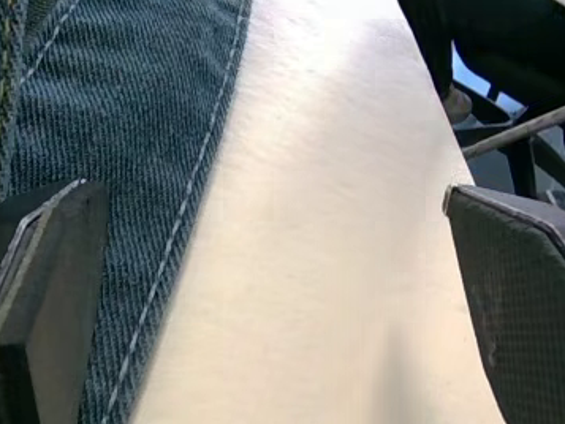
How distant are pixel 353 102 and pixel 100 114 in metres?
0.083

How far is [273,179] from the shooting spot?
13.4 centimetres

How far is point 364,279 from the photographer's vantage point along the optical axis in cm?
13.0

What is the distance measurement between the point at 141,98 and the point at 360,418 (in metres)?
0.071

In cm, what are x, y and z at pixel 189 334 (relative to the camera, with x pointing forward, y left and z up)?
(10.1, 1.5, -2.0)

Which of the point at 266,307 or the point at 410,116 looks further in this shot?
the point at 410,116

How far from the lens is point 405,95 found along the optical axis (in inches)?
7.45

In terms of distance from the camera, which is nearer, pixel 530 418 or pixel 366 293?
pixel 530 418

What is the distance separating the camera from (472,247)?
3.75 inches

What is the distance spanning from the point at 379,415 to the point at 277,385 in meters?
0.020

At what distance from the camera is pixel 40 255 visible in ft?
0.215

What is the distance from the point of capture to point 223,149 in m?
0.131

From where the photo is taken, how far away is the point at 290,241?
0.412ft

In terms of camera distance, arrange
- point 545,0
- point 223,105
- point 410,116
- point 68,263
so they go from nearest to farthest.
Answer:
point 68,263 < point 223,105 < point 410,116 < point 545,0

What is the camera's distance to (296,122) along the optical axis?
0.498ft

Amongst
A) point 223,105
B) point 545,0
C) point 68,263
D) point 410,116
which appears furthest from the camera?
point 545,0

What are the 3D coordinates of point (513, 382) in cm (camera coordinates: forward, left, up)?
(8.1, -2.9, -2.1)

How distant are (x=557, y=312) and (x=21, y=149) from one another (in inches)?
3.13

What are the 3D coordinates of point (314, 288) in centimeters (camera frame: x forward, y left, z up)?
(12.1, -0.6, -1.5)

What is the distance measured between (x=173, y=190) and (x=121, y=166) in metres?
0.011

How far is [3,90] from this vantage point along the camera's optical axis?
9.0 centimetres

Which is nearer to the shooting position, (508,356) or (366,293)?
(508,356)

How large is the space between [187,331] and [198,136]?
0.138ft
